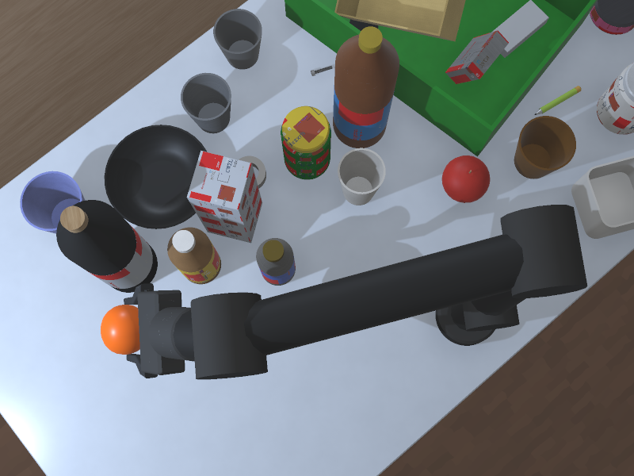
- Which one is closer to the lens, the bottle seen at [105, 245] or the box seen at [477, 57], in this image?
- The bottle
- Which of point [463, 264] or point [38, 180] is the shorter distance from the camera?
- Point [463, 264]
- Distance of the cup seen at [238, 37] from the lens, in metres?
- About 1.38 metres
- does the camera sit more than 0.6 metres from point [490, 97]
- Yes
